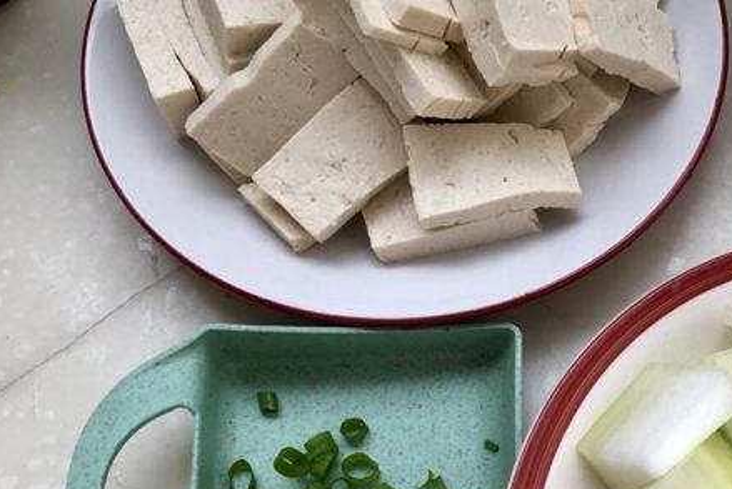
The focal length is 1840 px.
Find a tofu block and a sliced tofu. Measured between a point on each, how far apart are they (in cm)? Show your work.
Tofu block: pixel (487, 171), depth ≈ 56.6 cm
Sliced tofu: pixel (422, 241), depth ≈ 57.1 cm
Difference across the image ≈ 2.9 cm
Depth difference = 57.1 - 56.6 = 0.5 cm
Distance = sqrt(difference across the image^2 + depth difference^2) = sqrt(2.9^2 + 0.5^2) = 2.9 cm
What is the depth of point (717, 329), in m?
0.554
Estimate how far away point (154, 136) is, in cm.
58.7
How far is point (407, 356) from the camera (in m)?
0.588
